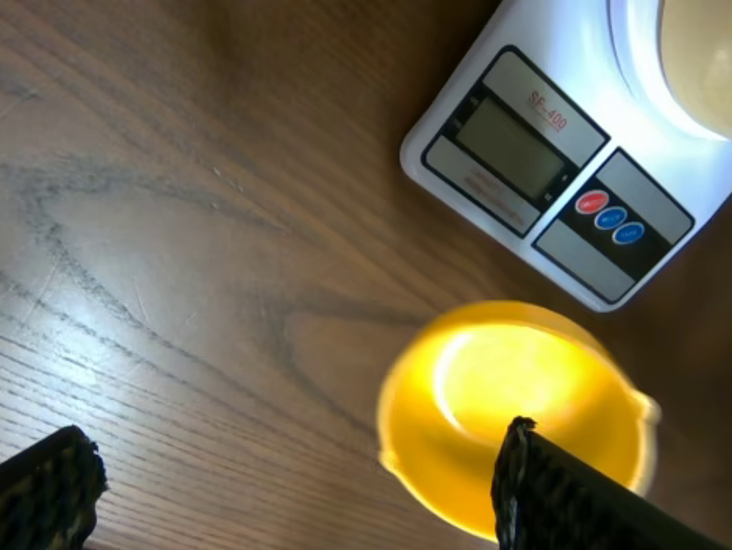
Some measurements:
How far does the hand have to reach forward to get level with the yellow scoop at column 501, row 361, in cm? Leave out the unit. 4.6
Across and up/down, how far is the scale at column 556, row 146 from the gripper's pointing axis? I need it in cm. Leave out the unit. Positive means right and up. [11.0, 2.9]
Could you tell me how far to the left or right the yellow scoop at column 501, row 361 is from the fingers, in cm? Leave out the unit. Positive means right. 5.7
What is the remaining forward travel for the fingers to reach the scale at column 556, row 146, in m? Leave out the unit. 0.148
